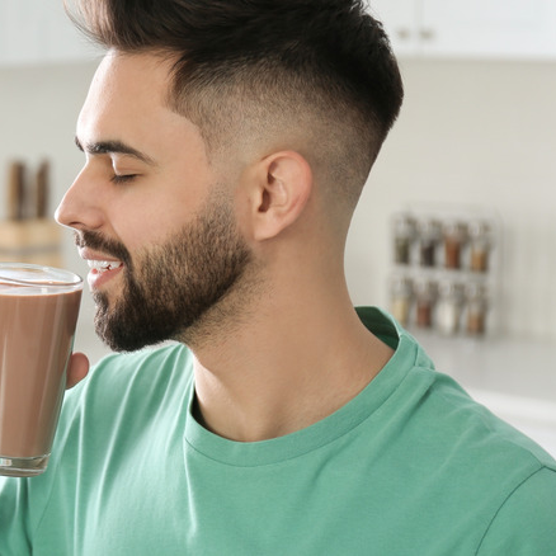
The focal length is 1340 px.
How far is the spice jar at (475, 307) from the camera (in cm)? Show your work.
Edge pixels: (480, 283), (473, 337)
Actual span ≈ 13.0 cm
Apparent span = √((480 - 473)² + (337 - 283)²) = 54 px
Depth = focal length · actual span / apparent span = 1340 · 13.0 / 54 = 322.6 cm
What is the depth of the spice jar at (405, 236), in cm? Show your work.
Edge pixels: (405, 213), (405, 264)
Actual span ≈ 12.7 cm
Apparent span = 264 - 213 = 51 px
Depth = focal length · actual span / apparent span = 1340 · 12.7 / 51 = 333.7 cm
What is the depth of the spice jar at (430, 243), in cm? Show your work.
Edge pixels: (433, 219), (425, 267)
Actual span ≈ 11.7 cm
Apparent span = √((433 - 425)² + (267 - 219)²) = 49 px
Depth = focal length · actual span / apparent span = 1340 · 11.7 / 49 = 320.0 cm
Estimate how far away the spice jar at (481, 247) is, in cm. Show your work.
Edge pixels: (482, 222), (479, 273)
Actual span ≈ 12.3 cm
Apparent span = √((482 - 479)² + (273 - 222)²) = 51 px
Depth = focal length · actual span / apparent span = 1340 · 12.3 / 51 = 323.2 cm
